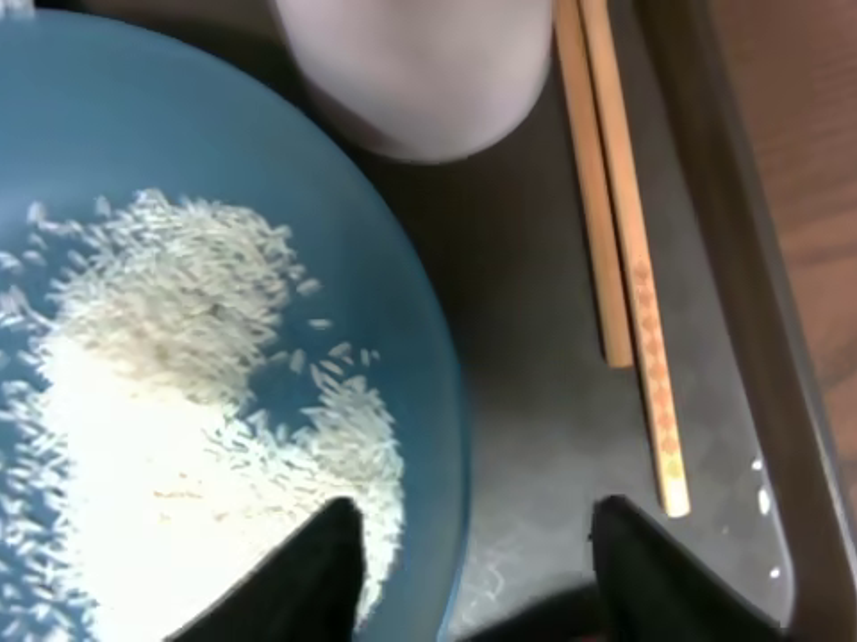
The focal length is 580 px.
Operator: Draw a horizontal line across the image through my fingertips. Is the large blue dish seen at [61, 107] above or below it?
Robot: above
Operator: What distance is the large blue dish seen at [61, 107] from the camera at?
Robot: 14.6 cm
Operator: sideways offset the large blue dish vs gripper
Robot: 10.4 cm left
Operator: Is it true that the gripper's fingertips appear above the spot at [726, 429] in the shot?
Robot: no
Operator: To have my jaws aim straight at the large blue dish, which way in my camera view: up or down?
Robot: up
